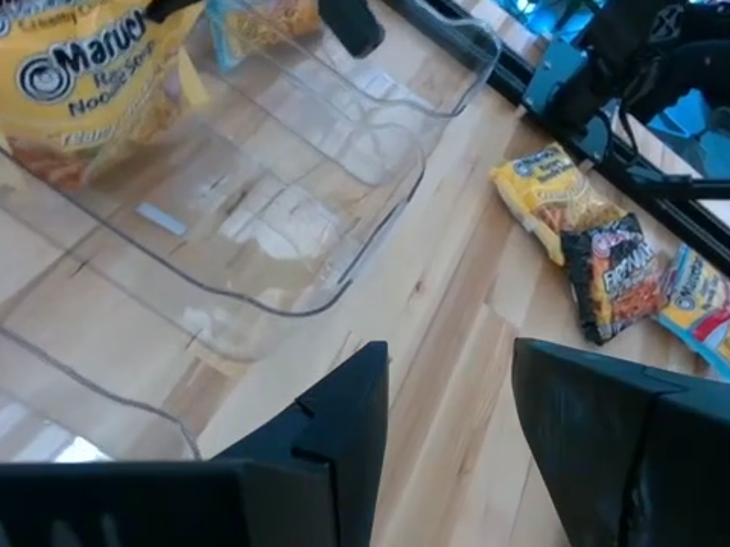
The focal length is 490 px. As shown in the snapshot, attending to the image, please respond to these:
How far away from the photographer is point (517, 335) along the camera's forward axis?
1.428ft

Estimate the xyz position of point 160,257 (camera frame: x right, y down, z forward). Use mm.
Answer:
(-135, -11, 339)

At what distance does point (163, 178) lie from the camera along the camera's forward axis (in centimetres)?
36.7

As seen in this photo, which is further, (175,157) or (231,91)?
(231,91)

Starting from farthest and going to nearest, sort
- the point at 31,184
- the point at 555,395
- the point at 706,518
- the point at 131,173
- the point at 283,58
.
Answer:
the point at 283,58 > the point at 131,173 > the point at 31,184 > the point at 555,395 > the point at 706,518

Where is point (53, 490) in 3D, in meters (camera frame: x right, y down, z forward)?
(-0.022, 0.016, 0.037)

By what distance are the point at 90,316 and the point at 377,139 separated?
0.294 metres

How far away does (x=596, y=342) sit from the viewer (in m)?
0.457

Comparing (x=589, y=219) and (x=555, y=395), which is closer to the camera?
(x=555, y=395)

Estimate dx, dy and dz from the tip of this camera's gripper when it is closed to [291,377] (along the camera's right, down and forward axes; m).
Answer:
(-0.068, 0.050, 0.228)

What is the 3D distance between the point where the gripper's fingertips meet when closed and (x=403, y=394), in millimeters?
265

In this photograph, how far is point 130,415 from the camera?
28.9cm

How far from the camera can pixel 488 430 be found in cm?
37.7

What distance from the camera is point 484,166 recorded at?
1.743 feet

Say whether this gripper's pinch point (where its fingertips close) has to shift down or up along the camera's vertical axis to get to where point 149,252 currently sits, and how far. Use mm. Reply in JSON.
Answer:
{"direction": "up", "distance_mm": 34}

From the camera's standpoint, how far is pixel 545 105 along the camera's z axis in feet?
1.977

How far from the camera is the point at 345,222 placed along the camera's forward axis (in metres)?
0.417

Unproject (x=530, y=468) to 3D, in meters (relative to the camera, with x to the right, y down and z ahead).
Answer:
(0.130, 0.154, 0.375)

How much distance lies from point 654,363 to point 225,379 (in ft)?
1.415

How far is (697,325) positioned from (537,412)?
21.25 inches

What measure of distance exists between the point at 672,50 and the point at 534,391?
1.708 feet

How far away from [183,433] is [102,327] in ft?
0.262

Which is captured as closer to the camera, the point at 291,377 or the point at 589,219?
the point at 291,377

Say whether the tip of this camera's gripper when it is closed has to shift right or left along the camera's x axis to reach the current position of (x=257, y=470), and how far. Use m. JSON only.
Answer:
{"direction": "left", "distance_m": 0.027}

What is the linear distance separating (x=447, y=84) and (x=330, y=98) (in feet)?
0.556

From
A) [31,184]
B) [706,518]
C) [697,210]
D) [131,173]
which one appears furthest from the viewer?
[697,210]

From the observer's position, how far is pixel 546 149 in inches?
20.84
